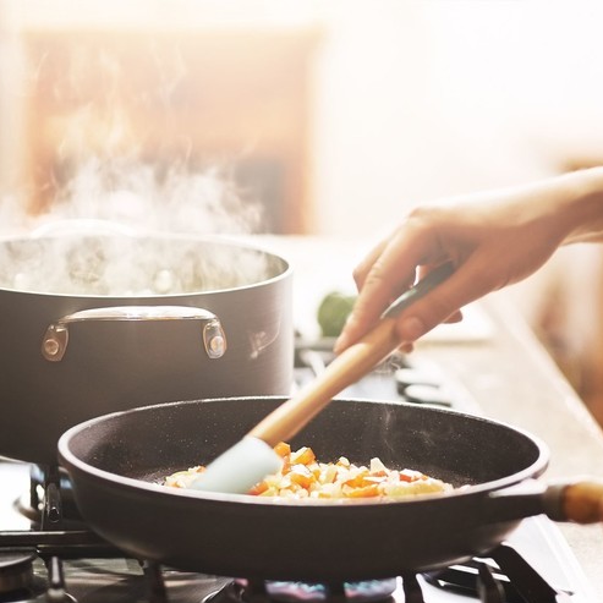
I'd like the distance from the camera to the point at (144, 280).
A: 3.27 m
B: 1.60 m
B
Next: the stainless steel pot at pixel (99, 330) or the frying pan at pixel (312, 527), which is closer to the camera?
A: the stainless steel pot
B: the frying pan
B
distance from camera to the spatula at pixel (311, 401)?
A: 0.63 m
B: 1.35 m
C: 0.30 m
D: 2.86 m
B
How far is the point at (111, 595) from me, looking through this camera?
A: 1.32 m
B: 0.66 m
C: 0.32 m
A
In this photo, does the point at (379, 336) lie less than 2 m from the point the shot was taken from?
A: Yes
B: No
A
